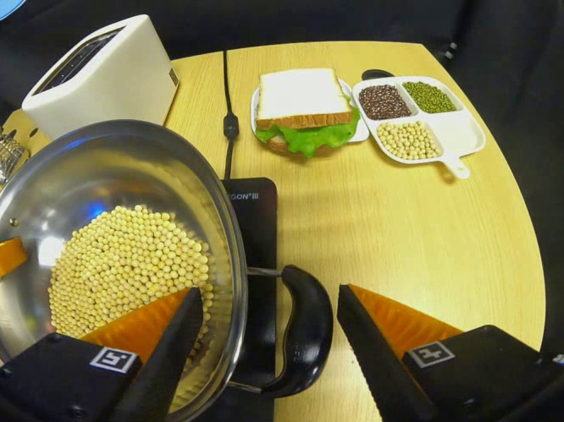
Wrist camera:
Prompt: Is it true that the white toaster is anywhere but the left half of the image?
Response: no

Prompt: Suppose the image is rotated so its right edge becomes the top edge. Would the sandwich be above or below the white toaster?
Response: above

